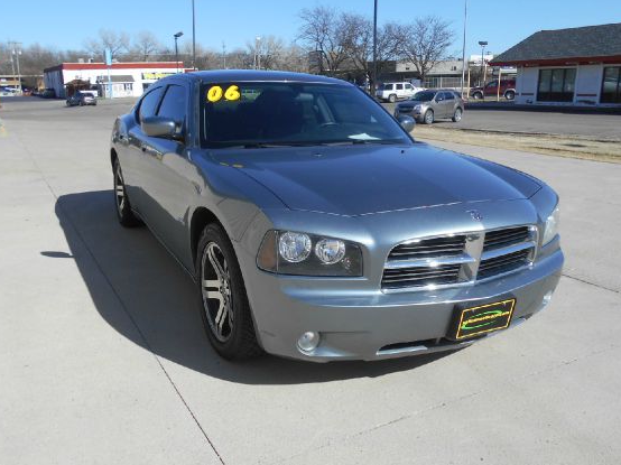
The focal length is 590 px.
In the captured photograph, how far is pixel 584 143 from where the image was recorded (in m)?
16.1

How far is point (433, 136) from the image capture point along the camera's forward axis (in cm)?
1795

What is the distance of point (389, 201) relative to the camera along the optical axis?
2837mm

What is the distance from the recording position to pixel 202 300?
345 cm

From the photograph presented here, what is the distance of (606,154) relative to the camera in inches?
521

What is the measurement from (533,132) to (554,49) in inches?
1075

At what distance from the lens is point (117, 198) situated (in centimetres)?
633

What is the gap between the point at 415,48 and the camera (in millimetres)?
73379

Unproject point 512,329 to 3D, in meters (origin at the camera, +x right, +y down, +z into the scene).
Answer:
(1.29, 0.62, 3.73)

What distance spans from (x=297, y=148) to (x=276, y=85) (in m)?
0.79

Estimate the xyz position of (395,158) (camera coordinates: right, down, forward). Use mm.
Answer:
(518, -453, 3601)

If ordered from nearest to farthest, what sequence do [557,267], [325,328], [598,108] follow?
[325,328] < [557,267] < [598,108]

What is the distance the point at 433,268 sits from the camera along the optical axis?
2.72 metres

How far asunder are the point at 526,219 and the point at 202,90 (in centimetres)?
236

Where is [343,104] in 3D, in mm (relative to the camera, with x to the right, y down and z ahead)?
(249, -964, 4446)

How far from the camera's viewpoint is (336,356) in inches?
107

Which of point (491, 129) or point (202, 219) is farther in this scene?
point (491, 129)

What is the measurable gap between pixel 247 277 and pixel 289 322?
325 mm

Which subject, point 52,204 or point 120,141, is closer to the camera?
point 120,141

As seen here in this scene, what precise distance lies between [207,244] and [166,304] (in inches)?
40.0

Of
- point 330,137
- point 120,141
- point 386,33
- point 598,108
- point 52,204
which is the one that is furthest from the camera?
point 386,33

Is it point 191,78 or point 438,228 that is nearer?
point 438,228

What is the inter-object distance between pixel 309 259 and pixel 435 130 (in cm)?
1943
